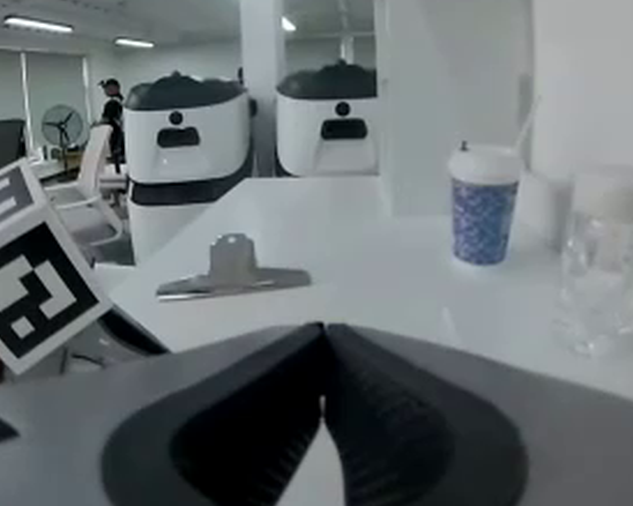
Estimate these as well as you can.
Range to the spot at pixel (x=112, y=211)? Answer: 158.9 cm
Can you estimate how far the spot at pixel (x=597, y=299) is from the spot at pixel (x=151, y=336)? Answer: 35.0 cm
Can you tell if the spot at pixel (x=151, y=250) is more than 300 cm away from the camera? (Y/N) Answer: N
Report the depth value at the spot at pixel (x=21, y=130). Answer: 181.6 cm
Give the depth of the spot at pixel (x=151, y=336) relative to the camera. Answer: 28.7 cm
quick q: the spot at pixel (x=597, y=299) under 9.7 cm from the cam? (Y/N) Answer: N
